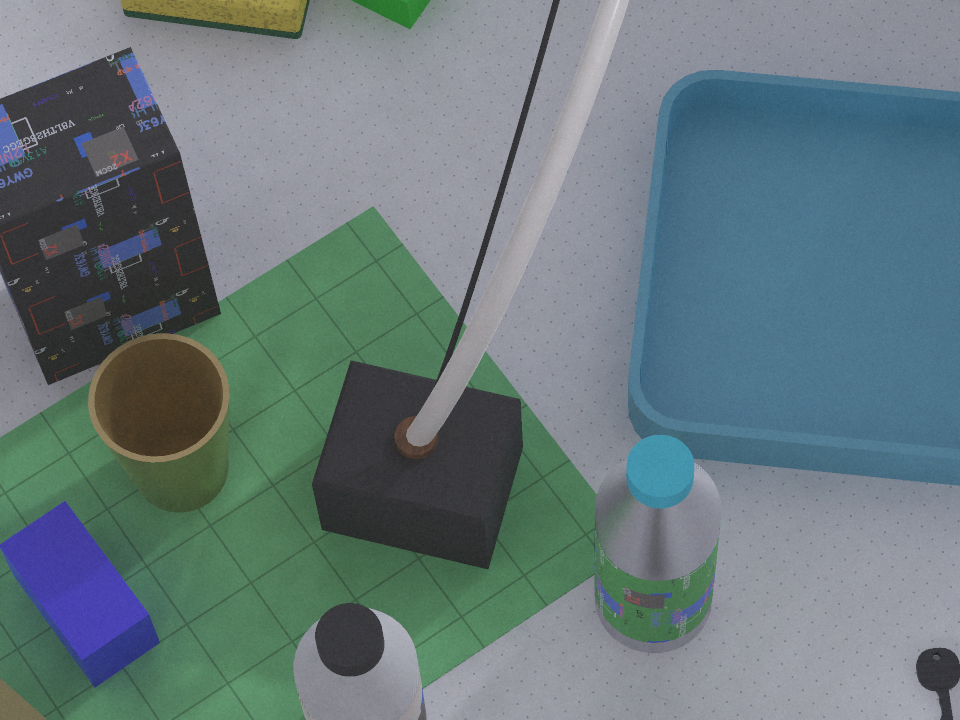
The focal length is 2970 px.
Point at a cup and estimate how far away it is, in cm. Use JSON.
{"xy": [164, 418], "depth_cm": 149.0}
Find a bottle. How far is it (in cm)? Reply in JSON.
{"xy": [656, 546], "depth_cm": 133.4}
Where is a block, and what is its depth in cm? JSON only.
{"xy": [80, 594], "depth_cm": 142.5}
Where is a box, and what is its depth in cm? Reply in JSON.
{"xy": [96, 217], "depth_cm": 139.5}
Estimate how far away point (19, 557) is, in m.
1.435
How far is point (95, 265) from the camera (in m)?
1.433
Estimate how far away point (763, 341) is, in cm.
151.3
